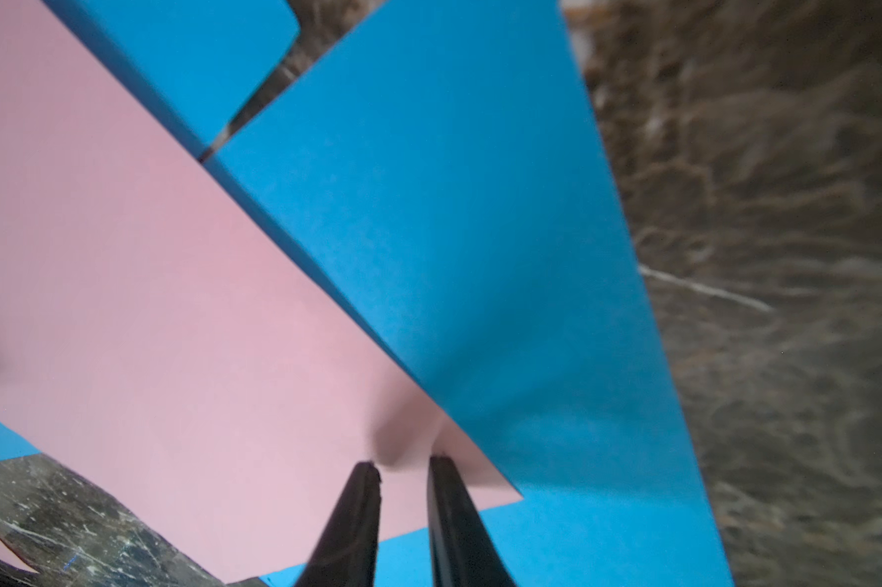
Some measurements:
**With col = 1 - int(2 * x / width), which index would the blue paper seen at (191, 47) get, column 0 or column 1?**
column 1

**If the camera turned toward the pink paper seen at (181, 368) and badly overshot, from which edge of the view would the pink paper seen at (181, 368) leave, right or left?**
right

